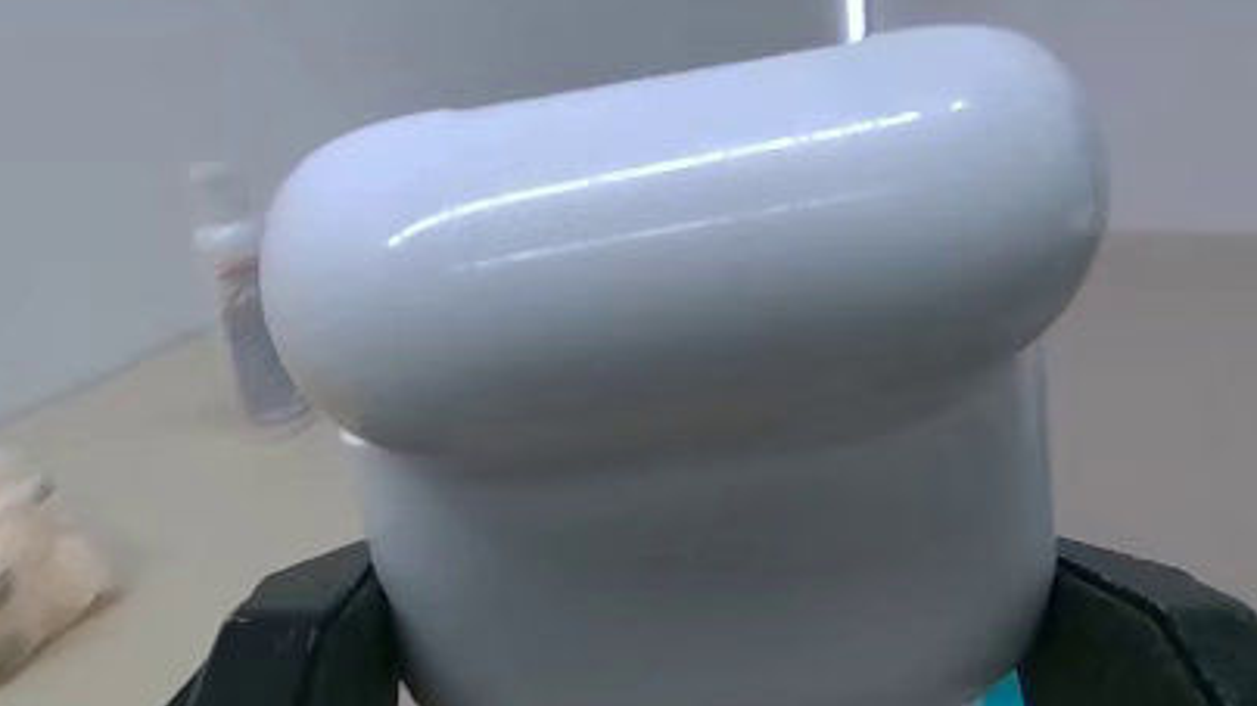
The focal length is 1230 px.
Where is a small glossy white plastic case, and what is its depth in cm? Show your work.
Location: (689, 402)
Edges: (358, 473), (1036, 356)
Size in pixels = sqrt((1036 - 358)^2 + (473 - 356)^2) = 688 px
Real size ≈ 4.4 cm
Distance from the camera = focal length * real size / size in pixels = 1230 * 4.4 / 688 = 7.9 cm
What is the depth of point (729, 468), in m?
0.079
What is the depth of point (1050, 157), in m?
0.068
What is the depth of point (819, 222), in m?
0.068
